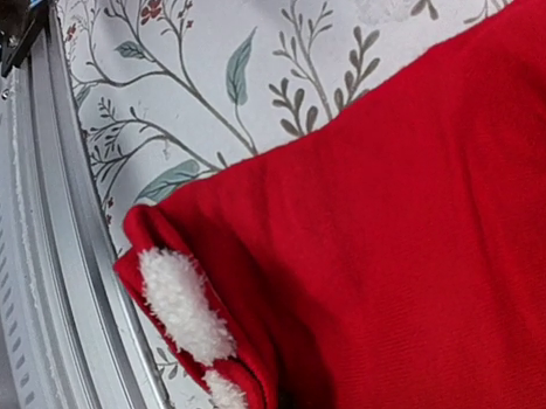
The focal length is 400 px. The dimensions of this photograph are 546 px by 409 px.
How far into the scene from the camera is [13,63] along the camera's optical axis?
0.875ft

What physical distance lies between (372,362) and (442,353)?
1.5cm

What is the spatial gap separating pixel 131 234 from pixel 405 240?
0.193 ft

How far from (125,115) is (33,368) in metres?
0.142

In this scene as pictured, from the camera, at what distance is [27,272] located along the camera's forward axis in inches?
7.41

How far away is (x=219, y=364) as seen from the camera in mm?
77

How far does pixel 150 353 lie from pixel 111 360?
2.4 cm

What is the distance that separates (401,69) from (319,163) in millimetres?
34

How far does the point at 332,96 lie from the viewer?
0.105m

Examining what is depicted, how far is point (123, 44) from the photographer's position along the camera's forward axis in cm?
17.4

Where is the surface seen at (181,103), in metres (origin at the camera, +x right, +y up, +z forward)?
(-0.033, 0.037, 0.140)

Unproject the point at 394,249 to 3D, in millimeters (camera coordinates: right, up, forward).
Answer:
(25, -9, 79)

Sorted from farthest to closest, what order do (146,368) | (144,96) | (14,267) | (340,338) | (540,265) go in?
1. (14,267)
2. (144,96)
3. (146,368)
4. (340,338)
5. (540,265)

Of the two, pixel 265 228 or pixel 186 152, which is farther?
pixel 186 152

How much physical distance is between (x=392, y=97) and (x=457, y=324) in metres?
0.051

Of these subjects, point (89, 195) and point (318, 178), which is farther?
point (89, 195)

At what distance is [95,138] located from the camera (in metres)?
0.171

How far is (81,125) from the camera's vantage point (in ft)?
0.596

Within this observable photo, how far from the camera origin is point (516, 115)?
0.221 ft

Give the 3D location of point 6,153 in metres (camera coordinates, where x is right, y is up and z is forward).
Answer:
(-0.191, 0.036, 0.241)

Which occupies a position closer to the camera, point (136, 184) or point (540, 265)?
point (540, 265)

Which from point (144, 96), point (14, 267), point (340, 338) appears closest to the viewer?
point (340, 338)

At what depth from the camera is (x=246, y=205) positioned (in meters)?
0.099
